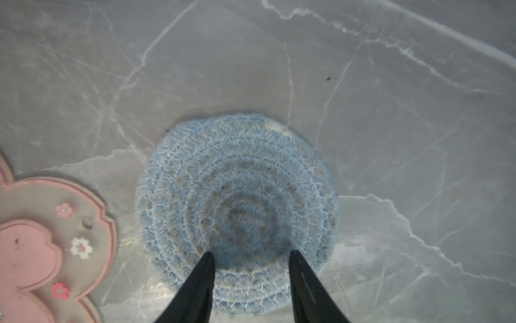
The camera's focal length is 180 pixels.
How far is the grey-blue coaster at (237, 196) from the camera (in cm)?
9.9
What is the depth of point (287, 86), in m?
0.092
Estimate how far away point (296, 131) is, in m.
0.095
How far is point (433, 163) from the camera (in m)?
0.102
